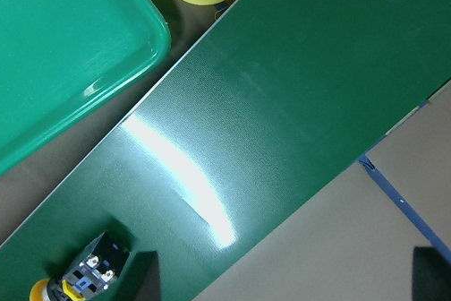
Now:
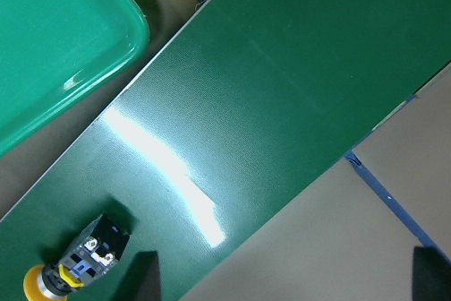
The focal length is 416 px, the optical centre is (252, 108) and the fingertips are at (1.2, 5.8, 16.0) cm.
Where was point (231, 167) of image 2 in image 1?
[241, 177]
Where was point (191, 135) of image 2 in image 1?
[205, 143]
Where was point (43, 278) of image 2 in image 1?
[48, 292]
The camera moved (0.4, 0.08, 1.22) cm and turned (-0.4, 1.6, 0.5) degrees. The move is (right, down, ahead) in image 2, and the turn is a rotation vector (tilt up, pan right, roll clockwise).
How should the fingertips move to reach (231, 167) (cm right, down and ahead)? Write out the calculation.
In image 1: (241, 177)
Lens distortion: small
Without the rotation = (241, 177) rotated by (0.4, -1.6, -0.5) degrees = (230, 174)
Disparity in y = 174 - 167 = 7 px, too small to triangulate
Depth by eye: about 31.4 cm
Right of the camera = (x - centre x) * depth / focal length = (231 - 252) * 31.4 / 416 = -1.6 cm
Down from the camera = (y - centre y) * depth / focal length = (167 - 108) * 31.4 / 416 = 4.5 cm
Offset = (right, down, depth) - fingertips = (-1.6, 4.5, 31.4) - (1.2, 5.8, 16.0) = (-2.8, -1.3, 15.4) cm
Would the fingertips close on that exact spot? no
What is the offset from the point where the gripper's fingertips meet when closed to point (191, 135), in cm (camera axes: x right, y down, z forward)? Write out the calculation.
In image 1: (205, 143)
Lens distortion: small
Without the rotation = (205, 143) rotated by (0.4, -1.6, -0.5) degrees = (194, 141)
Disparity in y = 141 - 135 = 6 px, too small to triangulate
Depth by eye: about 30.7 cm
Right of the camera = (x - centre x) * depth / focal length = (191 - 252) * 30.7 / 416 = -4.5 cm
Down from the camera = (y - centre y) * depth / focal length = (135 - 108) * 30.7 / 416 = 2.0 cm
Offset = (right, down, depth) - fingertips = (-4.5, 2.0, 30.7) - (1.2, 5.8, 16.0) = (-5.7, -3.8, 14.7) cm
Would the fingertips close on that exact spot? no
